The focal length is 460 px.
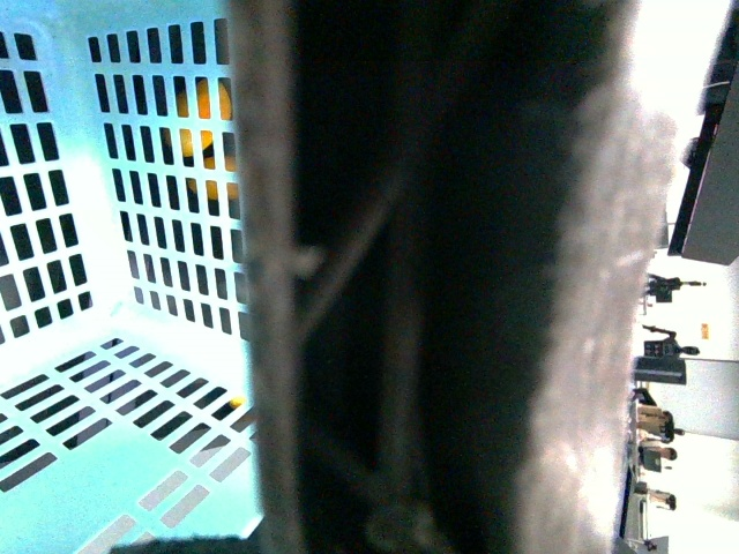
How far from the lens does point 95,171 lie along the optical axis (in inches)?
11.89

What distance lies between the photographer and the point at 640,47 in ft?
0.281

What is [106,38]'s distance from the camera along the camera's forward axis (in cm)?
26.5

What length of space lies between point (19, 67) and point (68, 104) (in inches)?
1.14

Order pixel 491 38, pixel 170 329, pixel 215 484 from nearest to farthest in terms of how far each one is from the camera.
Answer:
pixel 491 38 < pixel 215 484 < pixel 170 329

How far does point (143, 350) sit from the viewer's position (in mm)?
324

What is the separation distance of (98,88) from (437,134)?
27.8 cm

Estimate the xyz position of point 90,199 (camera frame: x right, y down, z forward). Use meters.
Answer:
(-0.187, -0.057, 0.308)

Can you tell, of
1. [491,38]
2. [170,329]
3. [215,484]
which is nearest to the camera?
[491,38]

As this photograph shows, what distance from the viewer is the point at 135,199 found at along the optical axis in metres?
0.300

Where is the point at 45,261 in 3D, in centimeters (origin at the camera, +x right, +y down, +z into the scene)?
(-21.1, -1.4, 29.9)

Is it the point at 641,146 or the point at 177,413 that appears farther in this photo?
the point at 177,413

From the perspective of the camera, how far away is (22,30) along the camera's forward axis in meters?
0.258

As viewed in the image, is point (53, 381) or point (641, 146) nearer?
point (641, 146)

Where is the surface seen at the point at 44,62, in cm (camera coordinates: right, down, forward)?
(-19.0, -12.9, 26.8)

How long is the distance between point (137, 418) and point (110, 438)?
0.017 m

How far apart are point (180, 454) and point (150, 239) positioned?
0.142 m

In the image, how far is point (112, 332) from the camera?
0.342 meters

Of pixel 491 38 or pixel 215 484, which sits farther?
pixel 215 484

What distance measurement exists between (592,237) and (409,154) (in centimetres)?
4.0

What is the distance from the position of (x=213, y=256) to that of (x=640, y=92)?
25.6 cm

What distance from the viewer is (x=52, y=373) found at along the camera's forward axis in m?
0.299

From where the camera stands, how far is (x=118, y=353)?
1.053 ft
